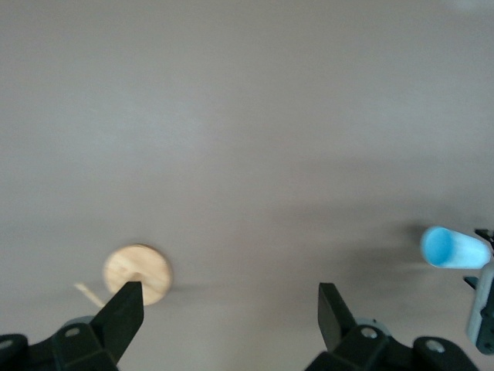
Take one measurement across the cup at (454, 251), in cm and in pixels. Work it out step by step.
Physical size ≈ 6.3 cm
Edges: (449, 267), (461, 233)
Size in the image = √((461 − 449)² + (267 − 233)²) = 36 px
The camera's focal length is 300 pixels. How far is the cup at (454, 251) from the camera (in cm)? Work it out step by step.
Distance = focal length × physical size ÷ size in the image = 300 × 6.3 ÷ 36 = 52.5 cm
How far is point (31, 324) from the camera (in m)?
0.64
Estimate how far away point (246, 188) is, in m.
0.59
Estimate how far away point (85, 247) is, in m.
0.61
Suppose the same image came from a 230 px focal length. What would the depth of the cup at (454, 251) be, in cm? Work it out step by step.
Distance = focal length × physical size ÷ size in the image = 230 × 6.3 ÷ 36 = 40.2 cm
